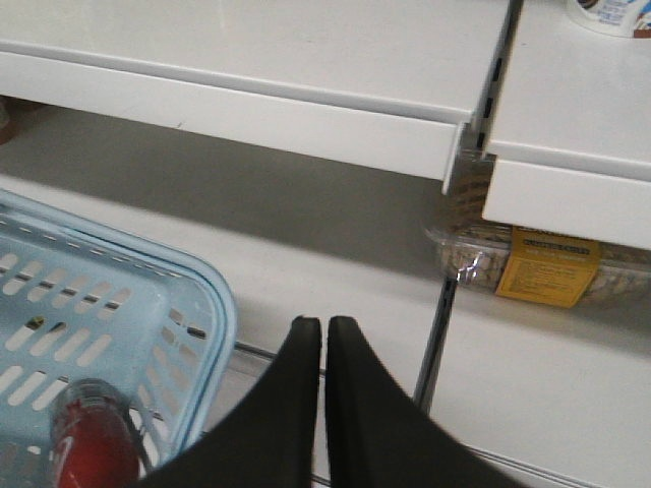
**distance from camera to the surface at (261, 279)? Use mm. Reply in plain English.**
Roughly 564 mm from the viewpoint.

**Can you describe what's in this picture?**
A plastic basket holding a red item sits in front of mostly empty white shelves, with a clear package bearing a label on the right and the dark tips of a gripper at the bottom.

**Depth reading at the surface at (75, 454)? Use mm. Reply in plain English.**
The depth is 340 mm.

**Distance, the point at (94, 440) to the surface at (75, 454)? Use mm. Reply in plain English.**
Around 13 mm, point to point.

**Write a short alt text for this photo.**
Gripper and a plastic basket in front of nearly empty white shelves.

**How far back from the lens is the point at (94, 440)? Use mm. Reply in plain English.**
Looks like 346 mm.

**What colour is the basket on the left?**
The basket is light blue.

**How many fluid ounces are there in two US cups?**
There are 16 US fluid ounces in two US cups.

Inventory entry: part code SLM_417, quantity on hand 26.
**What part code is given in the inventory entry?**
The part code is SLM_417.

